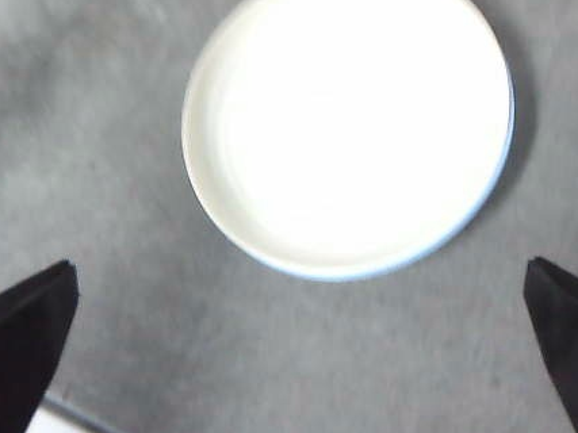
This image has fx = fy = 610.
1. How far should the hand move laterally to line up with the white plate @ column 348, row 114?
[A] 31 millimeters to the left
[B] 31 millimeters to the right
B
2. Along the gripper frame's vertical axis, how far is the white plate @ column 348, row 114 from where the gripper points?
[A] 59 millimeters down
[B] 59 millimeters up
A
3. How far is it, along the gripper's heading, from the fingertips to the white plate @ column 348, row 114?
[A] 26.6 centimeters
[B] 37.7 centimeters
A
